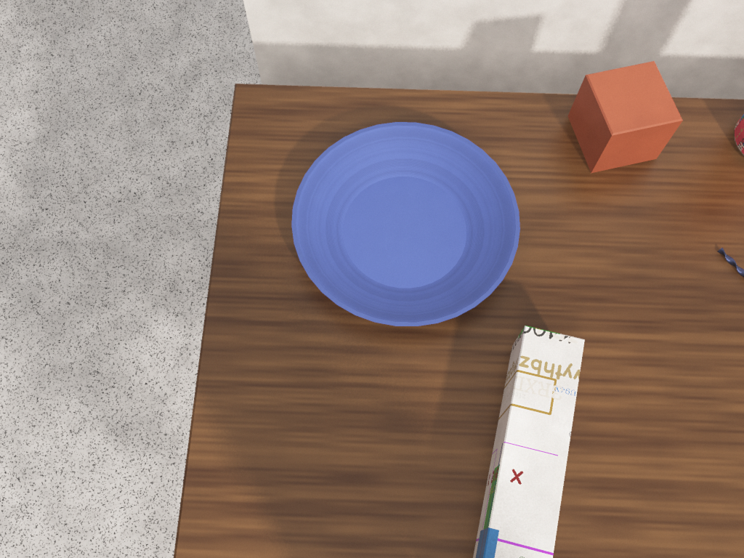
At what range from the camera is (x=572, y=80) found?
753 mm

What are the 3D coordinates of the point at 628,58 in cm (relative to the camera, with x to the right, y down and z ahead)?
(25.5, -21.9, 71.8)

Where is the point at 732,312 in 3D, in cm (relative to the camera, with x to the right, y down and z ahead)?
(25.7, 2.4, 51.6)

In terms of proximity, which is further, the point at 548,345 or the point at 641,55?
the point at 641,55

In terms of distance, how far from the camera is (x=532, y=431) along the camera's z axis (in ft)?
1.433

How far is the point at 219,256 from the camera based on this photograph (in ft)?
1.743

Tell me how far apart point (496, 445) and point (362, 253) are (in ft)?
0.541

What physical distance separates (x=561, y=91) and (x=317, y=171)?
359mm

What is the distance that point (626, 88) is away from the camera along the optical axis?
0.523 m

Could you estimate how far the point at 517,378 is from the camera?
449 mm

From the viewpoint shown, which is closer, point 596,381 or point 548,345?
point 548,345

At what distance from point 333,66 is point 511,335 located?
37.6 cm

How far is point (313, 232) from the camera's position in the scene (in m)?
0.521

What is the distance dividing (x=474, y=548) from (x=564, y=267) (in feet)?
0.679

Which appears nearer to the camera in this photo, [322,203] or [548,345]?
[548,345]

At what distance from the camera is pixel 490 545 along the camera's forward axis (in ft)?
1.354

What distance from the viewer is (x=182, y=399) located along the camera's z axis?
1286mm
